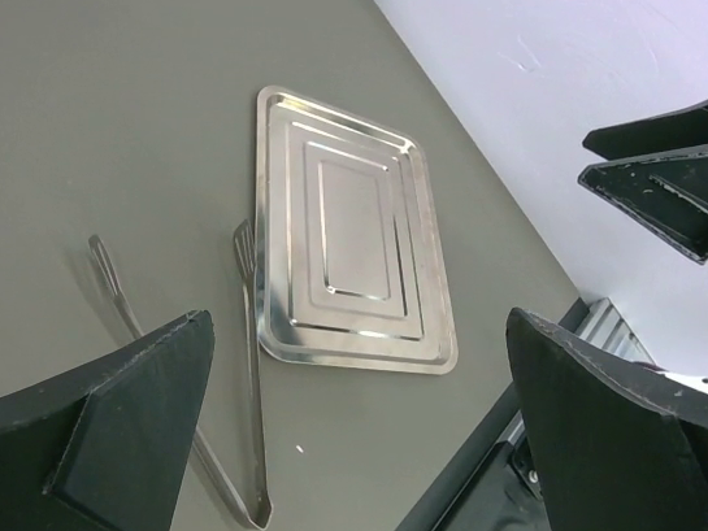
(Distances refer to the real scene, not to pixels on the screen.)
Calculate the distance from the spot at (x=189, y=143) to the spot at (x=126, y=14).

About 17.3 centimetres.

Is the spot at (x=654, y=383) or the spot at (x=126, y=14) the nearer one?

The spot at (x=654, y=383) sits closer.

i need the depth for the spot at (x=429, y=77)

Roughly 85.5 centimetres.

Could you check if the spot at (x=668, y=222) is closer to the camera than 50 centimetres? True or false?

true

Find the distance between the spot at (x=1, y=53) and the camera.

46.2 centimetres from the camera.

